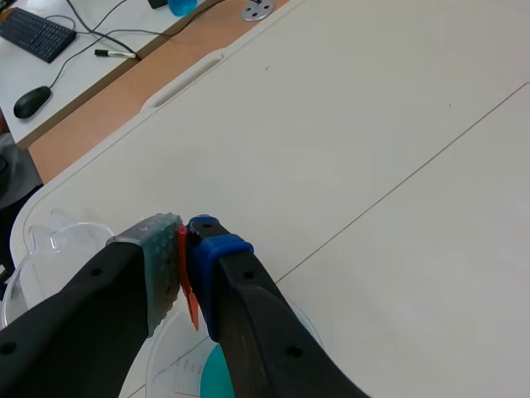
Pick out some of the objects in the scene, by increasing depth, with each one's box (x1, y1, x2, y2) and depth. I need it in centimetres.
- clear measuring bowl: [1, 209, 114, 327]; 38.5 cm
- black computer mouse: [14, 86, 52, 119]; 91.3 cm

